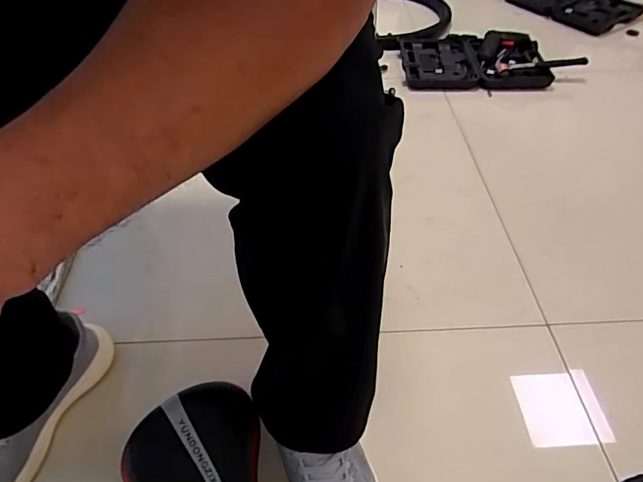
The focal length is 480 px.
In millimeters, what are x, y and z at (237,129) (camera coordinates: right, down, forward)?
(-40, -53, 226)

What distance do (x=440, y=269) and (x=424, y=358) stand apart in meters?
0.163

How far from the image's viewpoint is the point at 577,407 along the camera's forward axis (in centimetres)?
66.6

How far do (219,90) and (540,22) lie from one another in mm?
1631

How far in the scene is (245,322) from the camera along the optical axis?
0.904 meters

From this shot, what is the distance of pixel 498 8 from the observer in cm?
166.9

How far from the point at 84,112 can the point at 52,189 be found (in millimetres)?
33

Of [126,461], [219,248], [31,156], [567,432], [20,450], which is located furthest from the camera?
[219,248]

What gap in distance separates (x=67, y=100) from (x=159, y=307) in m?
0.786

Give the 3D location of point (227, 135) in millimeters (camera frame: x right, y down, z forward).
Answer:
(-44, -50, 223)

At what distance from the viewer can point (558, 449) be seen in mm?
681

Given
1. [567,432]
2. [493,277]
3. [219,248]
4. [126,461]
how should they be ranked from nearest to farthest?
[126,461]
[567,432]
[493,277]
[219,248]

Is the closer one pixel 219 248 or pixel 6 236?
pixel 6 236

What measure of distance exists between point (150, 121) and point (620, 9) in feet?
5.937

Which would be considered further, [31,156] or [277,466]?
[277,466]

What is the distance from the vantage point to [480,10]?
171.9cm

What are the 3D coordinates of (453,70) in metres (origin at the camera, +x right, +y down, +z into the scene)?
(0.362, -0.466, 1.310)

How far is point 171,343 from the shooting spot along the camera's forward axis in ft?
2.962

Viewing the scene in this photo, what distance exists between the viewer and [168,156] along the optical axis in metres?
0.208

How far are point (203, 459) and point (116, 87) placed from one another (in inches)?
17.88

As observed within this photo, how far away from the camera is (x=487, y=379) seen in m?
0.786

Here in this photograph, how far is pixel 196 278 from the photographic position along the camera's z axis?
94.0cm

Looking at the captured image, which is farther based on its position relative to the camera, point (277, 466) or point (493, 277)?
point (493, 277)
